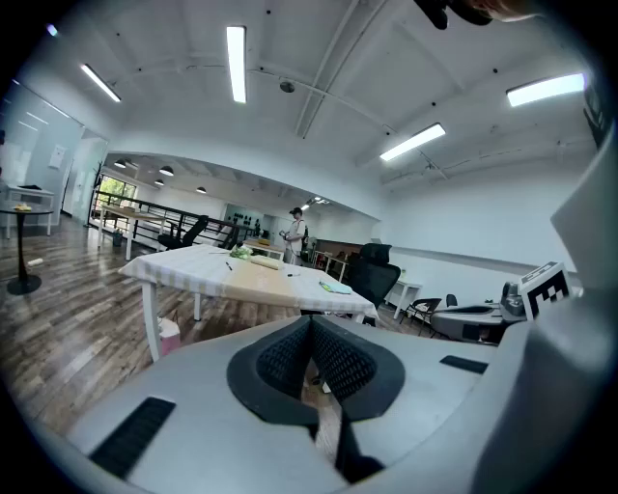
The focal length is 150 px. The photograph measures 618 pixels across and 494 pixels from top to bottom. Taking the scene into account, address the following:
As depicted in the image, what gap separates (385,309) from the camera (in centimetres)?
311.2

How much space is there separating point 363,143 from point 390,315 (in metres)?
4.021

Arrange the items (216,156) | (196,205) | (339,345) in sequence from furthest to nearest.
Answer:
1. (196,205)
2. (216,156)
3. (339,345)

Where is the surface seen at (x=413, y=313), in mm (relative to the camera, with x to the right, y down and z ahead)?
(2398, 1555, 2723)

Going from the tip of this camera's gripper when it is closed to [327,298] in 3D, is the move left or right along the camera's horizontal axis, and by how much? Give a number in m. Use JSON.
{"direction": "right", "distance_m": 0.093}

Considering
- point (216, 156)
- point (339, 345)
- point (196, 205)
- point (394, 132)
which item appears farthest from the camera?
point (196, 205)

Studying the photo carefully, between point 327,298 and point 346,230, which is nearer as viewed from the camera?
point 327,298

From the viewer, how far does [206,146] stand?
2.617 meters

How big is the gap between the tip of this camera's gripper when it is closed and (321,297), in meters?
0.652

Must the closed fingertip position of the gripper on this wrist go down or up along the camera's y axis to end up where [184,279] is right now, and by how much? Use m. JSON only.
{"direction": "down", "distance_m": 0.097}

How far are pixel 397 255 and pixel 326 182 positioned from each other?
104.25 inches

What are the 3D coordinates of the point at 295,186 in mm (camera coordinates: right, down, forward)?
(-298, -1397, 3329)

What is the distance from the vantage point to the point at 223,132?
2674 millimetres

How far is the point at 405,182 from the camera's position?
3438 mm

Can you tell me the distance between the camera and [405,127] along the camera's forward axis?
197.1 centimetres

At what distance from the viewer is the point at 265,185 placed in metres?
5.334

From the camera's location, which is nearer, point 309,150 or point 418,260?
point 418,260

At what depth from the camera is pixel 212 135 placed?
2.613m

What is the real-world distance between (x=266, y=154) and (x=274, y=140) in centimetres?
44.7

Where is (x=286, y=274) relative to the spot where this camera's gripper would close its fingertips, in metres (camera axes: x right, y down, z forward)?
(-0.165, 0.156, 0.905)

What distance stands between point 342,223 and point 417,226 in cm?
342.2

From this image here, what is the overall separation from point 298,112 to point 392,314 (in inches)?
197.60

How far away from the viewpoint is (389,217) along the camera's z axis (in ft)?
12.842

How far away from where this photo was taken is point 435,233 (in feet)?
8.314

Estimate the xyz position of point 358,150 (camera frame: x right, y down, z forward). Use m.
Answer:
(1.279, -2.429, 3.222)

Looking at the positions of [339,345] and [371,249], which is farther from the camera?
[371,249]

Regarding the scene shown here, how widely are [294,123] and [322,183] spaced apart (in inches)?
65.88
